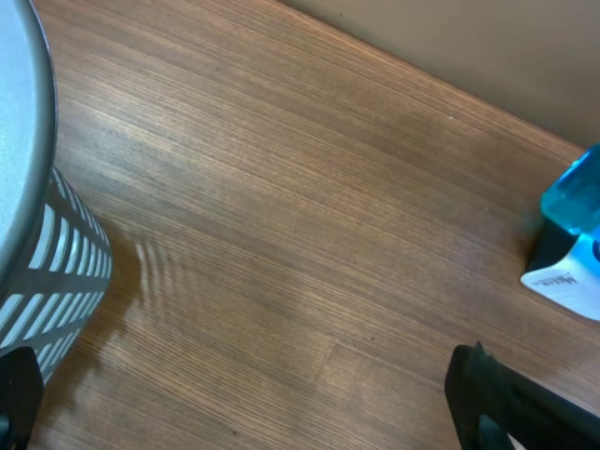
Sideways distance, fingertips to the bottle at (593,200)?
27.0 cm right
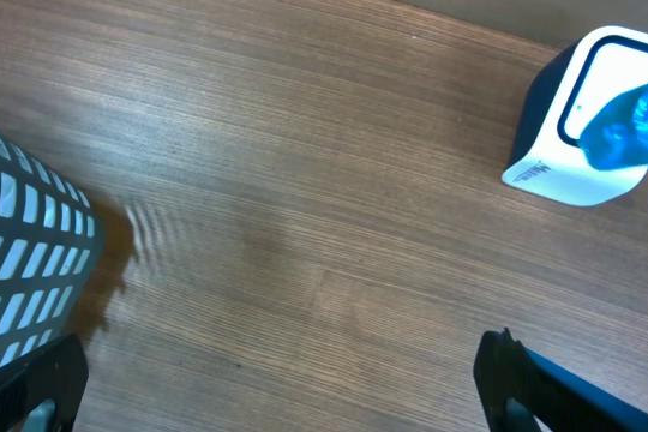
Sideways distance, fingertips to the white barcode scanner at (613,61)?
25.4 cm right
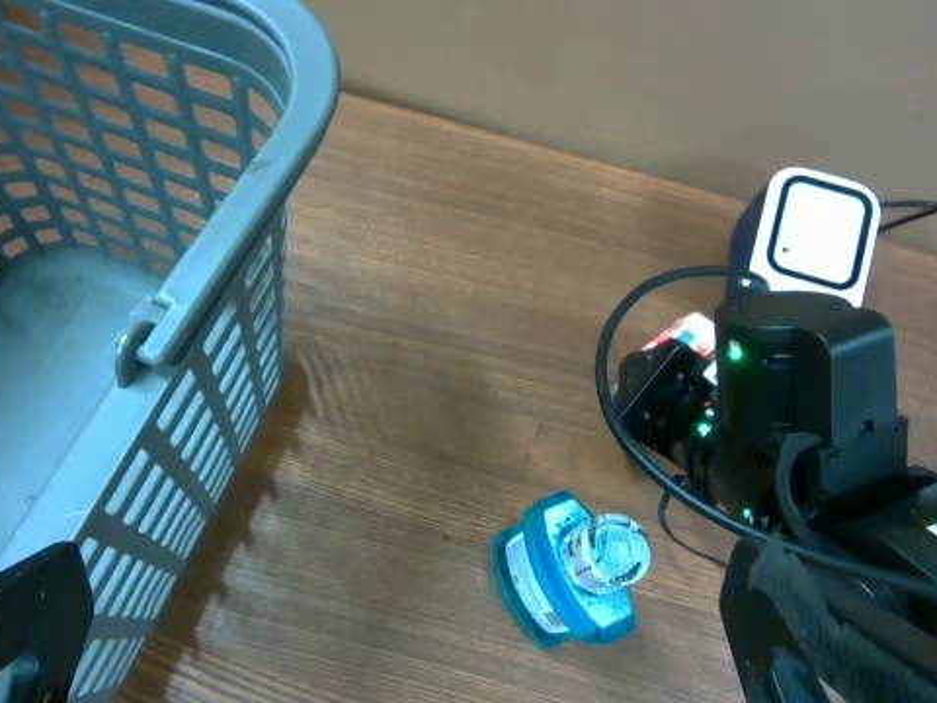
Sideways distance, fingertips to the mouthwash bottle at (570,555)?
7.7 cm right
